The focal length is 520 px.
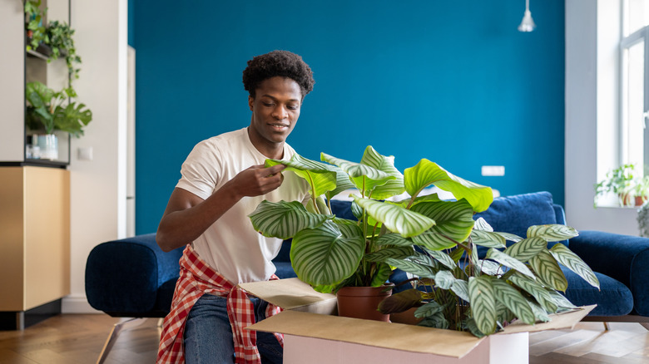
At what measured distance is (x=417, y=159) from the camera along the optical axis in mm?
4883

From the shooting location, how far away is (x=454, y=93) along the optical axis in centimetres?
491

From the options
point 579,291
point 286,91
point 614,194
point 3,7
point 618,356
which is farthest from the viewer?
point 614,194

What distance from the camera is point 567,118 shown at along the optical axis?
4816 mm

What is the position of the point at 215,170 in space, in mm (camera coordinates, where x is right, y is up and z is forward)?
(-286, 30, 1364)

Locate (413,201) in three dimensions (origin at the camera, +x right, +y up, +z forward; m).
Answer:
(0.16, -0.04, 0.95)

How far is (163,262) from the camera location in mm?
2391

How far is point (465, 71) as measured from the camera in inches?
193

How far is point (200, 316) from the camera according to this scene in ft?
4.13

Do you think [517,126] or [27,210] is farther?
[517,126]

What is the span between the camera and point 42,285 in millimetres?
3350

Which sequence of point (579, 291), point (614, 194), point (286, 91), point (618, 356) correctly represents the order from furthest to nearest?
point (614, 194)
point (618, 356)
point (579, 291)
point (286, 91)

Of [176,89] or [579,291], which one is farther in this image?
[176,89]

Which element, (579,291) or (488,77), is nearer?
(579,291)

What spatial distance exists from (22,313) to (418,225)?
10.7 feet

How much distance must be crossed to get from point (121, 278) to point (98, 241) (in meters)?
1.56

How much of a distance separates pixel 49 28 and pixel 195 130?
1721mm

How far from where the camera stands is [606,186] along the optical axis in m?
3.98

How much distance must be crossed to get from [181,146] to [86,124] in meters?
1.44

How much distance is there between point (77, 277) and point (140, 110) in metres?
1.90

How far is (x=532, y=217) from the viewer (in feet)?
8.98

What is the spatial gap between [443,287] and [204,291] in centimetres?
76

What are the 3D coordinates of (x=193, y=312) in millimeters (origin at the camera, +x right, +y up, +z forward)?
(-324, -322, 1282)
